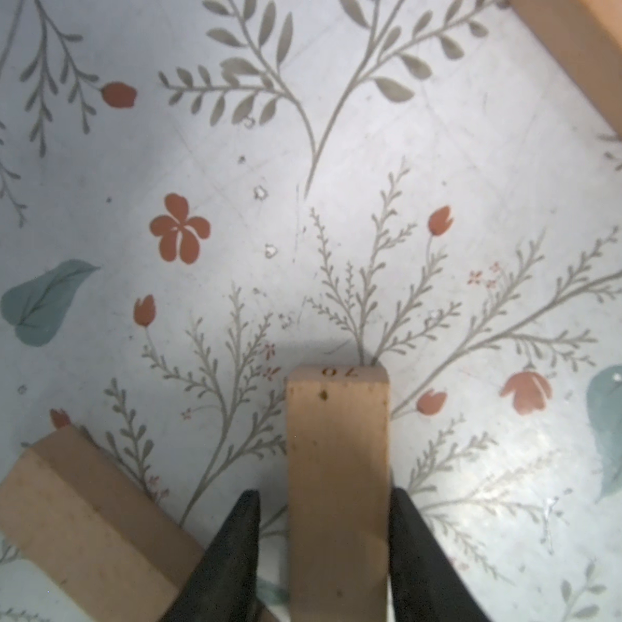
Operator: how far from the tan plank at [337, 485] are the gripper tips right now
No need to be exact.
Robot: The fingertips are 2 cm from the tan plank at [337, 485].
